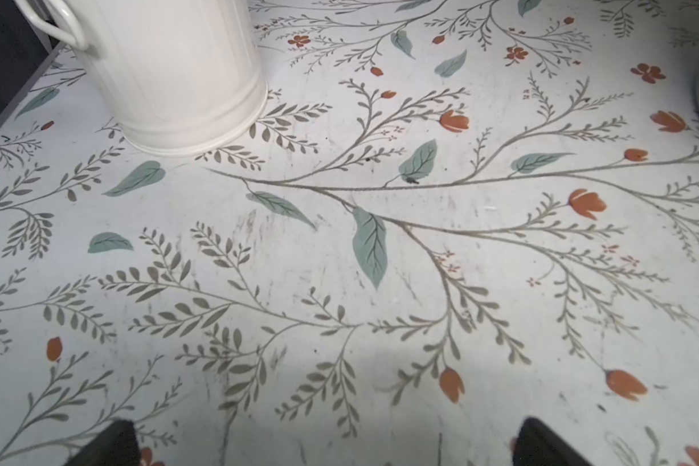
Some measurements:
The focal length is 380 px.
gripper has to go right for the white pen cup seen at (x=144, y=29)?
no
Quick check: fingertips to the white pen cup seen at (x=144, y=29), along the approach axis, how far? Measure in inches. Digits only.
4.6
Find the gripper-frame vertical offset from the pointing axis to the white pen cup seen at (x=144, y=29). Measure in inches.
up: 3.3
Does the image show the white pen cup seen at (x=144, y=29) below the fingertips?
no
